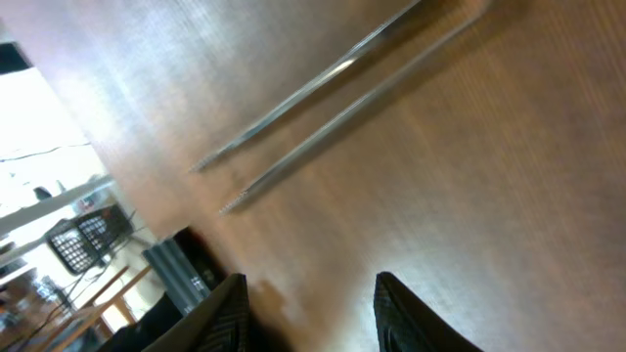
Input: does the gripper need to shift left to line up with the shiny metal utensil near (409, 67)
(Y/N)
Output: N.
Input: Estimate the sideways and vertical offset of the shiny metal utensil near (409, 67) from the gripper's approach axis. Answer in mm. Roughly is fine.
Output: Right by 50 mm / up by 50 mm.
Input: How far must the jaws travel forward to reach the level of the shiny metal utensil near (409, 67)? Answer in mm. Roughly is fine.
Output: 104 mm.
